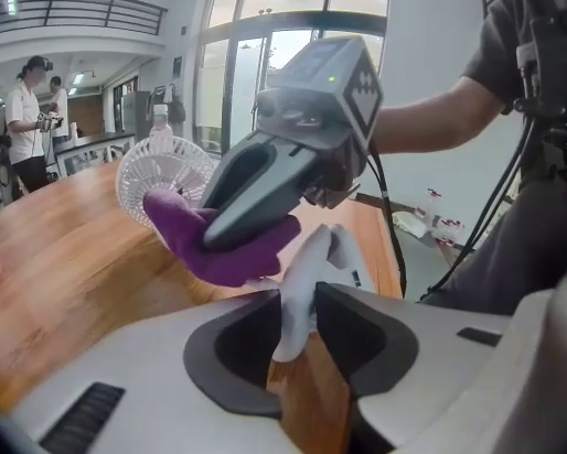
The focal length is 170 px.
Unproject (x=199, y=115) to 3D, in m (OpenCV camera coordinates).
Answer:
(-1.849, -2.320, 2.883)

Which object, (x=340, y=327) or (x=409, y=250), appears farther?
(x=409, y=250)

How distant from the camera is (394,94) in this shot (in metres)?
1.467

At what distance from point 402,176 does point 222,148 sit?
10.640 feet

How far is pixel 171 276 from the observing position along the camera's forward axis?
0.191m

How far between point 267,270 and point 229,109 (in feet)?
11.249

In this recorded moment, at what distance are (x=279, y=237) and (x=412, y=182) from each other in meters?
2.644

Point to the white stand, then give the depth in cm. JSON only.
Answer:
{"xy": [310, 265], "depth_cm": 11.5}

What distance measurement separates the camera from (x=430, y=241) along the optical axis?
163.3cm

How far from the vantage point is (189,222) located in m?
0.104

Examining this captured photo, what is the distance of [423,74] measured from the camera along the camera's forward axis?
114.9 cm

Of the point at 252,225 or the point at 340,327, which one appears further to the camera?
the point at 252,225

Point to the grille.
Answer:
(167, 172)

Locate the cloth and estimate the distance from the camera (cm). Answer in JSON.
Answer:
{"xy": [225, 266], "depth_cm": 10.7}

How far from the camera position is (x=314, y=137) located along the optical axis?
105mm

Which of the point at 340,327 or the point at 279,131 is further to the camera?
the point at 279,131

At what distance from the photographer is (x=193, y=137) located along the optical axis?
313.6 cm

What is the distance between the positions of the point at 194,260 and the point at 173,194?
51mm

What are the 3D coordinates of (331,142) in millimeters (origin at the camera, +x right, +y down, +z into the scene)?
(32, -56, 99)

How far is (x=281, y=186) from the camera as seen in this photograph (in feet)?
0.340
